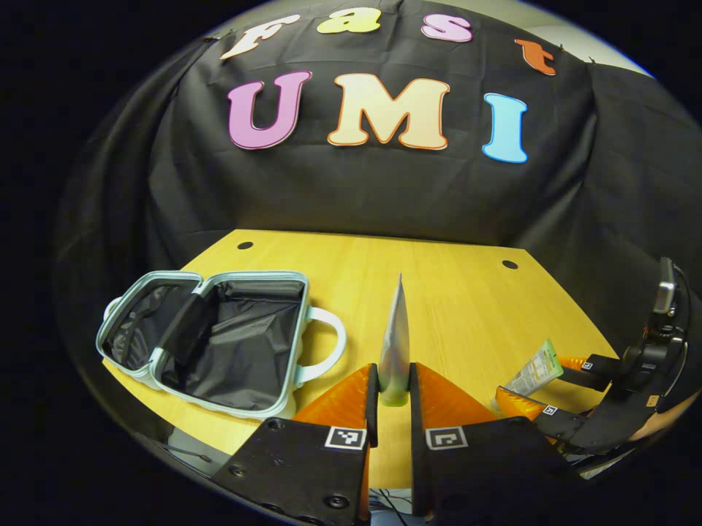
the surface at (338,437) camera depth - 0.059 metres.
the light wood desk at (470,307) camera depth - 0.441 metres.
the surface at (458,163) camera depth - 0.592 metres.
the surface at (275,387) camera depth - 0.285 metres.
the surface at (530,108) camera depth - 0.427 metres.
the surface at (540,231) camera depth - 0.615 metres.
